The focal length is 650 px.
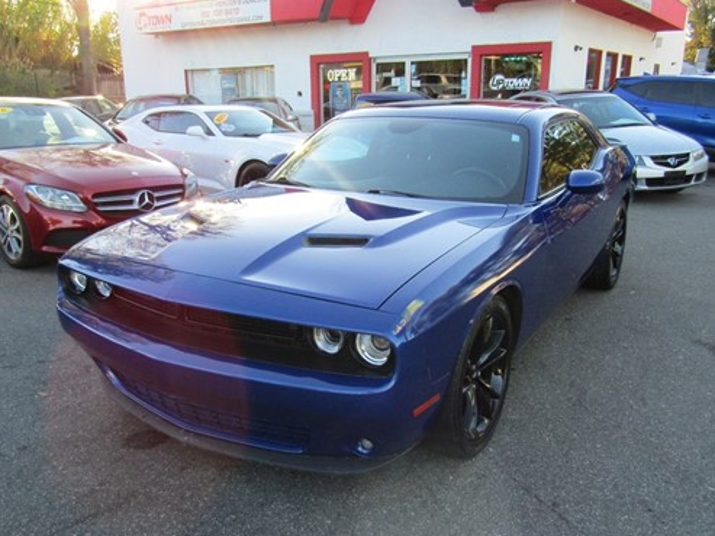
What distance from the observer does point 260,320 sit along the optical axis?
7.44ft

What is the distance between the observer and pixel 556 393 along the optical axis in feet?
11.7

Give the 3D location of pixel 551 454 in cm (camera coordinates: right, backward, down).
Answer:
(88, -296, 84)

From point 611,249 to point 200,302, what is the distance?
3883 millimetres

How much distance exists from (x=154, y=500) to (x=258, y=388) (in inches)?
28.9

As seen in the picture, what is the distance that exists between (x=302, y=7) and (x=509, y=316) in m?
16.3

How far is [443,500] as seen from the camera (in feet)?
8.49

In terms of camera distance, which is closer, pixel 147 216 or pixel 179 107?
pixel 147 216

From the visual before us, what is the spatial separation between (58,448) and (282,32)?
1775 centimetres

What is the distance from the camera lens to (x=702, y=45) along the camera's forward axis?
55.9 m

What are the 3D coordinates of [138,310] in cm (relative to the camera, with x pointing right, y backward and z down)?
(-89, -261, 17)

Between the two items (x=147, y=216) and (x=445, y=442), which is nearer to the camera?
(x=445, y=442)

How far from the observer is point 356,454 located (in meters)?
2.32

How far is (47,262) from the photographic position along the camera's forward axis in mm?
5886

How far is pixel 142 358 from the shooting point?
2471 millimetres

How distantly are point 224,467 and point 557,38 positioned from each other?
1448 centimetres

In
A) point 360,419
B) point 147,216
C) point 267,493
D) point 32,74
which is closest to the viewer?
point 360,419

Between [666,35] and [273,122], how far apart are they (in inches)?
801

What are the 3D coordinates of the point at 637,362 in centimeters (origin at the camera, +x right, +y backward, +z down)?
(169, -403, 58)

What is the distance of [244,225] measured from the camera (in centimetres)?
298

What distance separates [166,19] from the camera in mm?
20287

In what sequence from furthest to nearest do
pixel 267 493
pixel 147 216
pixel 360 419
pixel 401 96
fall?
pixel 401 96
pixel 147 216
pixel 267 493
pixel 360 419

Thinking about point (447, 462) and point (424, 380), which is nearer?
point (424, 380)
